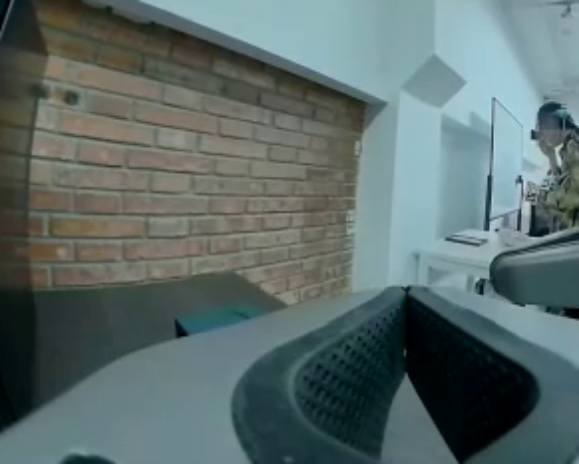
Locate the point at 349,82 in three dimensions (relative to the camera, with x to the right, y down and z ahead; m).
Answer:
(0.193, -0.535, 0.989)

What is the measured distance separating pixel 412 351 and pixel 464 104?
2.075m

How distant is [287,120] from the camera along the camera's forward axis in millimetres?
1027

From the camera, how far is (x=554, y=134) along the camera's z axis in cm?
106.8

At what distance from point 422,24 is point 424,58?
6.59 inches

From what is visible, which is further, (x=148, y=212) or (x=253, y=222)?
(x=253, y=222)

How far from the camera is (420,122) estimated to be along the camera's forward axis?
1221 millimetres

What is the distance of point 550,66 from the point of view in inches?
112.42

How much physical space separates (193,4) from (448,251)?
4.350 ft

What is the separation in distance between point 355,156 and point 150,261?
0.865m

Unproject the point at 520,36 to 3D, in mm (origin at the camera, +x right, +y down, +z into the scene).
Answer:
(2762, -2350, 2415)

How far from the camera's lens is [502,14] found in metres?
2.057

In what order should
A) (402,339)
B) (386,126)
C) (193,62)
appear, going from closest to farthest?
(402,339)
(193,62)
(386,126)

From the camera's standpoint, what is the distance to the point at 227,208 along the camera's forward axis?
0.967m

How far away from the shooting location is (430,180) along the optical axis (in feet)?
4.403

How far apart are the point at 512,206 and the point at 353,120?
1.869 m

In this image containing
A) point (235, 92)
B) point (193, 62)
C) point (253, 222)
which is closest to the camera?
point (193, 62)

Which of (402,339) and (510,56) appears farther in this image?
(510,56)

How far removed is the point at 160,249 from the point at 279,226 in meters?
0.397

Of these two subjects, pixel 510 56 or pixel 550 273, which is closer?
pixel 550 273

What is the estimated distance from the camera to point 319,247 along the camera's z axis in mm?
1231

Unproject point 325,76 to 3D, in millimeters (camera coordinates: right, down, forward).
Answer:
(97, -521, 939)

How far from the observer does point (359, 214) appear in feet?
4.325
